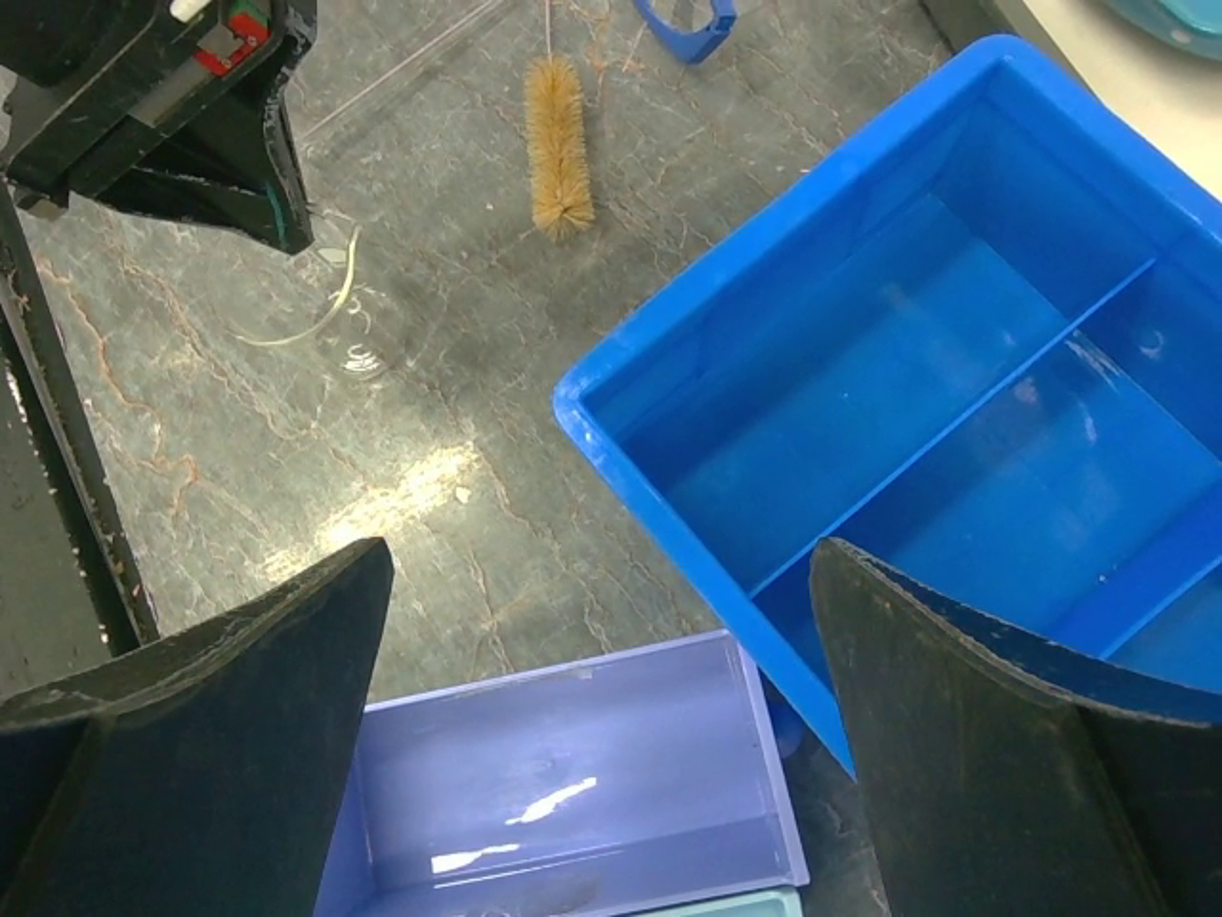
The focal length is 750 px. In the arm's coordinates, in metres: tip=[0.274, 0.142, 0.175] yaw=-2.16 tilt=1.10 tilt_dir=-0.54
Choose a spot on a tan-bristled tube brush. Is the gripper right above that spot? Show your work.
Tan-bristled tube brush: pixel (562, 205)
Where the gripper would land: (640, 602)
Offset right in the picture ~ -0.029 m
Offset up in the picture ~ 0.166 m
Picture right, in the arm's axes = (cos(yaw), sin(yaw)) = (cos(-2.16), sin(-2.16)) = (-0.556, -0.831)
Picture up, in the arm's axes = (-sin(yaw), cos(yaw)) = (0.831, -0.556)
Move = offset right * picture right + offset up * picture up = -0.029 * (-0.556, -0.831) + 0.166 * (0.831, -0.556) = (0.154, -0.068) m
Target = tip + move = (0.274, 0.142) + (0.154, -0.068) = (0.428, 0.074) m
Distance to move = sqrt(0.154**2 + (-0.068)**2) = 0.168 m
Lined up (within 0.02 m)? 0.168 >= 0.02, so no
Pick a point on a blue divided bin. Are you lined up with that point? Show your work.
Blue divided bin: pixel (948, 362)
Where the gripper would land: (640, 602)
Offset right in the picture ~ 0.129 m
Offset up in the picture ~ 0.095 m
Picture right, in the arm's axes = (cos(yaw), sin(yaw)) = (cos(-2.16), sin(-2.16)) = (-0.556, -0.831)
Picture up, in the arm's axes = (-sin(yaw), cos(yaw)) = (0.831, -0.556)
Move = offset right * picture right + offset up * picture up = 0.129 * (-0.556, -0.831) + 0.095 * (0.831, -0.556) = (0.007, -0.160) m
Target = tip + move = (0.274, 0.142) + (0.007, -0.160) = (0.281, -0.018) m
Distance to move = sqrt(0.007**2 + (-0.160)**2) = 0.160 m
Lined up (within 0.02 m)? 0.160 >= 0.02, so no
